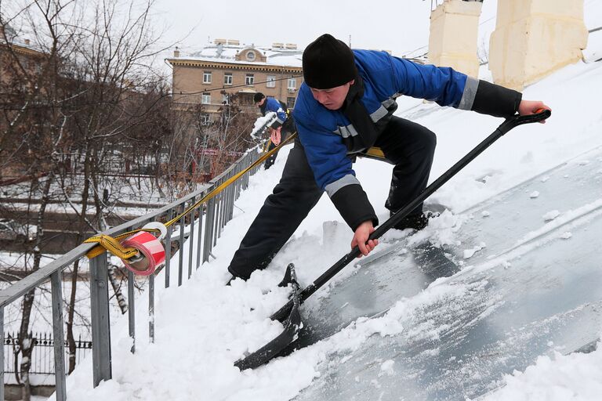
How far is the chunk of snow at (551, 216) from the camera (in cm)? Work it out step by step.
Edge pixels: (542, 219), (559, 212)
Physical span ≈ 11.0 cm
Apparent span = √((559 − 542)² + (219 − 212)²) = 18 px
Focal length ≈ 470 px
Depth = focal length × physical span / apparent span = 470 × 11.0 / 18 = 287.2 cm
